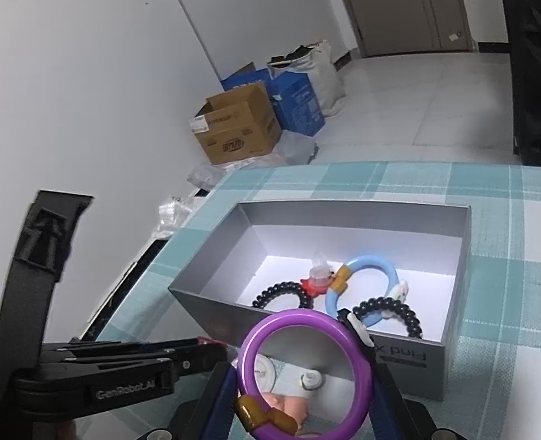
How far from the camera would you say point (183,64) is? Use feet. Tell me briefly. Along the camera's viewing axis, point (183,64) is 4.0 ft out.
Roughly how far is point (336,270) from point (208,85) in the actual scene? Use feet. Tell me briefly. Measured point to point, point (336,270) and point (208,85) are 4.2 ft apart.
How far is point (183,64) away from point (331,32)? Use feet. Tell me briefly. Taking depth into account, point (183,64) and point (331,32) are 4.5 ft apart.
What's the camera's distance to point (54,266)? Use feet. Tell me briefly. Measured from the camera, point (54,266) is 0.4 ft away.
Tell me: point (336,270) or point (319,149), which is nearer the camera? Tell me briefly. For point (336,270) versus point (319,149), closer to the camera is point (336,270).
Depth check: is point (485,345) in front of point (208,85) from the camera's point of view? yes
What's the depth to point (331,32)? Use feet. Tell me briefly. Point (331,32) lies at roughly 7.0 ft from the camera.
